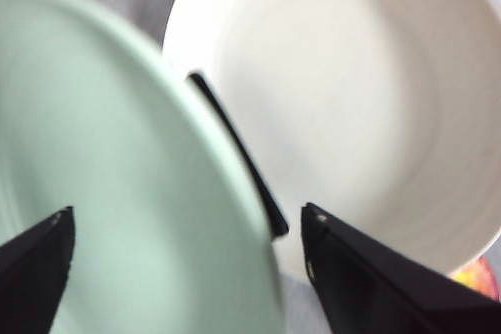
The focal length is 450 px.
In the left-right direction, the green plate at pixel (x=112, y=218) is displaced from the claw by thirty-two millimetres to the left.
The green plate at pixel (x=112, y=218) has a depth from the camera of one hundred eighty-eight millimetres.
